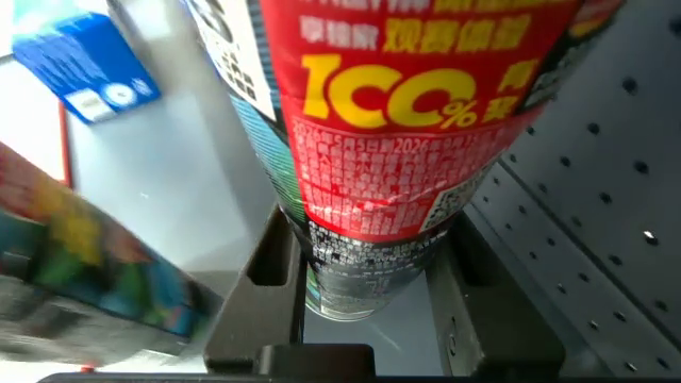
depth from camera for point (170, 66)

426mm

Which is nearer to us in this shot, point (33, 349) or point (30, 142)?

point (33, 349)

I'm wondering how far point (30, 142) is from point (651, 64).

508mm

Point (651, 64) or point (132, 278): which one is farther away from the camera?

point (132, 278)

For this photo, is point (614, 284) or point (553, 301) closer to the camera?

point (614, 284)

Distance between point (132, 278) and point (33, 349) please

44mm

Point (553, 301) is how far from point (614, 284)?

59mm

